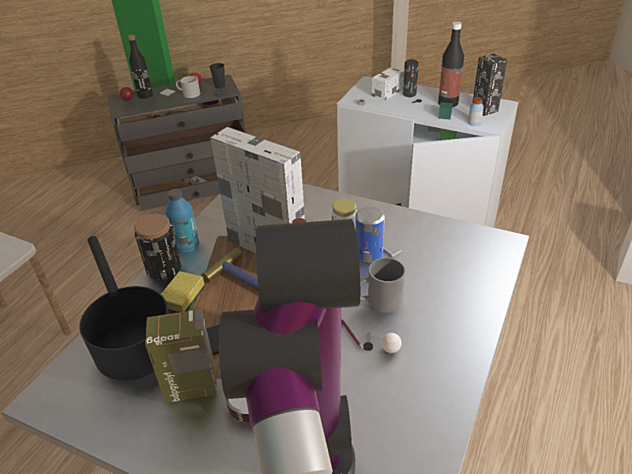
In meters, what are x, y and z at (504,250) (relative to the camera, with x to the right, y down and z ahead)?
(0.450, 0.031, 1.403)

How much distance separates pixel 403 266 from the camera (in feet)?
4.068

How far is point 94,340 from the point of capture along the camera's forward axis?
120.4 centimetres

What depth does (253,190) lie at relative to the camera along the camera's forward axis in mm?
1297

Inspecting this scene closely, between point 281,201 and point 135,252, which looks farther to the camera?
point 135,252

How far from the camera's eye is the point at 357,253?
0.554 meters

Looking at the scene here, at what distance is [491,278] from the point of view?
133.0 centimetres

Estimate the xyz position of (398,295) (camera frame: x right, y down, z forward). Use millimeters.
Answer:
(174, 124, 1240)

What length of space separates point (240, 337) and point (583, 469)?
173.2 cm

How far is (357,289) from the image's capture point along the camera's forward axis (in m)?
0.560

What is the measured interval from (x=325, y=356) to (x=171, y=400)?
0.535 metres

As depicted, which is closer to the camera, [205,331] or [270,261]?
[270,261]

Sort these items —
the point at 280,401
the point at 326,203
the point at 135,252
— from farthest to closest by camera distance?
the point at 135,252 > the point at 326,203 > the point at 280,401

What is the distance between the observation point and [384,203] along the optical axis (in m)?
1.567

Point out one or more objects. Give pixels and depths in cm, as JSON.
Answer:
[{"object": "sponge", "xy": [182, 291], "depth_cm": 129.1}, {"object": "jar", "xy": [157, 246], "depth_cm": 130.2}, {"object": "pot", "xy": [119, 324], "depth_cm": 126.2}, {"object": "bottle", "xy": [182, 222], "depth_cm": 138.6}]

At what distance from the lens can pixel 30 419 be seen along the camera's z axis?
109.1 cm

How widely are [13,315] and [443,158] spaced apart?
1903 mm

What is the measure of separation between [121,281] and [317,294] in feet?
7.460
